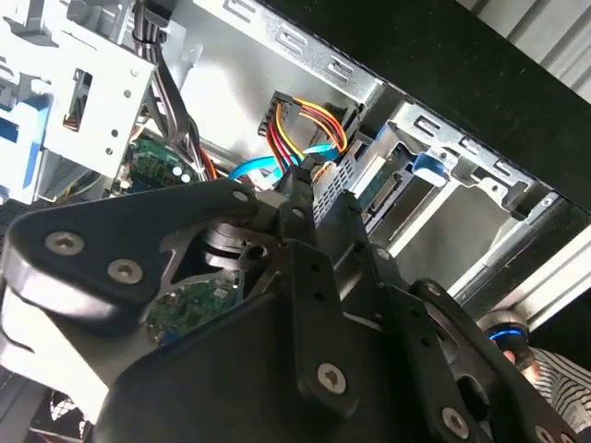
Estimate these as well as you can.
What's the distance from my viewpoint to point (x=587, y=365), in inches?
I'd say 26.4 inches.

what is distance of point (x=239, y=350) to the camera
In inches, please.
2.7 inches.

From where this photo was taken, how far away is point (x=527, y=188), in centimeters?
Its depth is about 17.9 centimeters.

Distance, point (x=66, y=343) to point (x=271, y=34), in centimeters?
Just about 12.5 centimeters.

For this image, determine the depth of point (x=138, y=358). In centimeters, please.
Depth: 6.6 centimeters.

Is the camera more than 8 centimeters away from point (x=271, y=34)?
Yep

